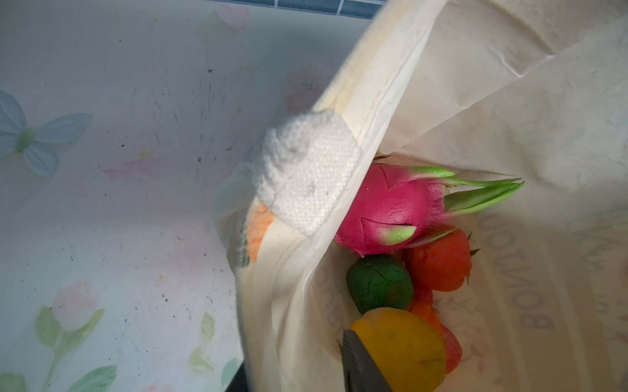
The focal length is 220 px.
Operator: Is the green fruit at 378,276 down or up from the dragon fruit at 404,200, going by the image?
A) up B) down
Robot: B
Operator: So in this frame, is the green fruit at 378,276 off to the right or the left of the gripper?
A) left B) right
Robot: B
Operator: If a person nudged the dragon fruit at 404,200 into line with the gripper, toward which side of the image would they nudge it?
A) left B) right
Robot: A
